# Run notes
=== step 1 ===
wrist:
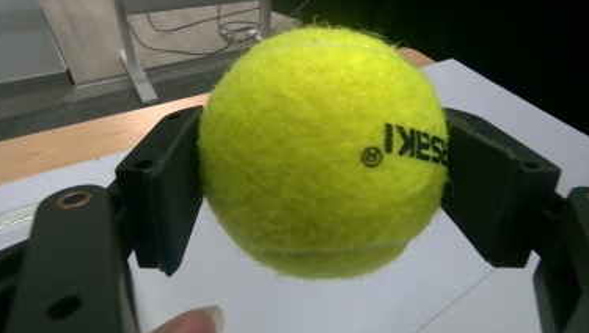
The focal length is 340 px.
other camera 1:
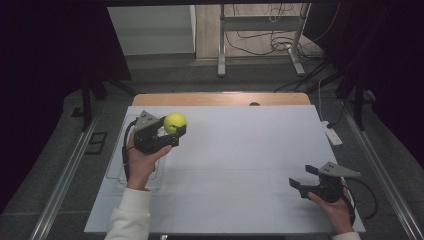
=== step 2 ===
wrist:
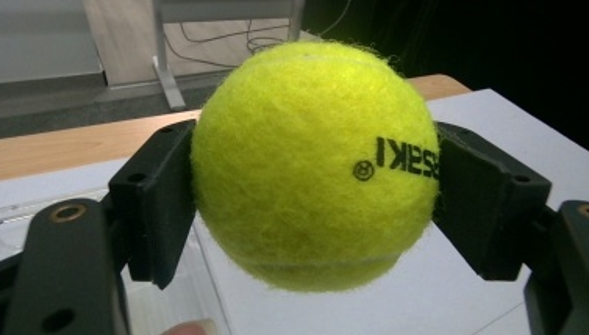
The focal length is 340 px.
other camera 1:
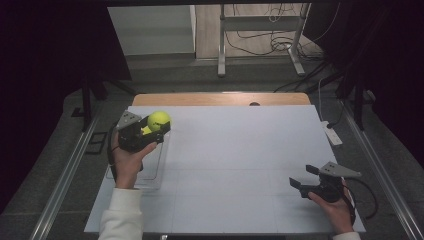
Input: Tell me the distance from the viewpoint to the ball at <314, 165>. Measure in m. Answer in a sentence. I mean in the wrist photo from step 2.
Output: Seen from the camera, the ball at <314, 165> lies at a depth of 0.077 meters.
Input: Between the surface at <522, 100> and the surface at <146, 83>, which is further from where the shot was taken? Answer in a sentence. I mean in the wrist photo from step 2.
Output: Ranking the surface at <146, 83> and the surface at <522, 100> by depth, the farther comes out as the surface at <146, 83>.
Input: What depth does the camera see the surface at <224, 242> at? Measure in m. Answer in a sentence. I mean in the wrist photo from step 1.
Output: The camera's distance to the surface at <224, 242> comes out to 0.301 meters.
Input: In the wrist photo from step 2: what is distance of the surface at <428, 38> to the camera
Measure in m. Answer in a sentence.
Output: The distance between the lens and the surface at <428, 38> is 1.549 meters.
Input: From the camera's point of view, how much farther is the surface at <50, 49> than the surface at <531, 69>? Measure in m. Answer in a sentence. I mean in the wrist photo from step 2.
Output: The depth gap between the surface at <531, 69> and the farther surface at <50, 49> is 0.306 meters.
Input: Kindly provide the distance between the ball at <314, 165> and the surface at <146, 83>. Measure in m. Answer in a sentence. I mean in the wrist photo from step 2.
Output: The Euclidean distance from the ball at <314, 165> to the surface at <146, 83> measures 1.893 meters.
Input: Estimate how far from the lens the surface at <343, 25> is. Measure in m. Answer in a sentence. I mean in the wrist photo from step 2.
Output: From where the picture was taken, the surface at <343, 25> is about 1.991 meters away.
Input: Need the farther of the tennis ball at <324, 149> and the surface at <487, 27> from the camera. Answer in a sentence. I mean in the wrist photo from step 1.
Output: Comparing how far the tennis ball at <324, 149> and the surface at <487, 27> are from the camera, the farther is the surface at <487, 27>.
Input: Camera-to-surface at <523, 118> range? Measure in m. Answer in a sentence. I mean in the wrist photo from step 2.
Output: The depth at the surface at <523, 118> is 0.584 meters.
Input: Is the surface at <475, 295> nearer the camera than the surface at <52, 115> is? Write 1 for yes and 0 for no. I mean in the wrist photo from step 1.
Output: 1
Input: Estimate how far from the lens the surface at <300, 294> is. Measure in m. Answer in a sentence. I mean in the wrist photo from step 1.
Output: The estimated depth of the surface at <300, 294> from the camera is 0.275 meters.
